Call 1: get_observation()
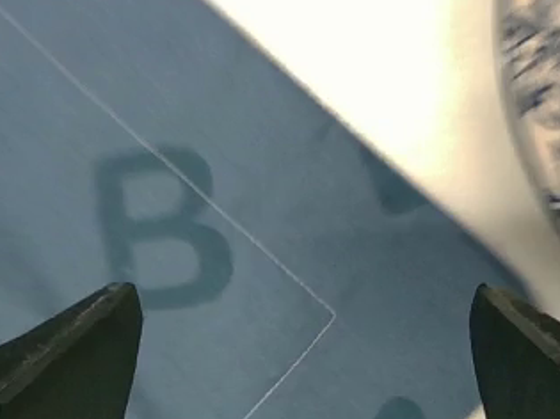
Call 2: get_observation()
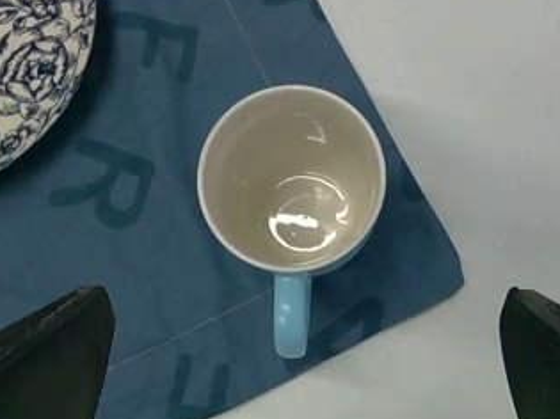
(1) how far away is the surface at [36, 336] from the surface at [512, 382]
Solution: 9.0 centimetres
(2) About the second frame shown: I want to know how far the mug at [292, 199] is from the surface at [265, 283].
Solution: 5.0 centimetres
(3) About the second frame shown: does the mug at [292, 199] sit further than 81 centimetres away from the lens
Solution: No
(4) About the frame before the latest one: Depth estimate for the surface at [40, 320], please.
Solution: 25.3 centimetres
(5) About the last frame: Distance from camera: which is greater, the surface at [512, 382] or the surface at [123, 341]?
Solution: The surface at [123, 341]
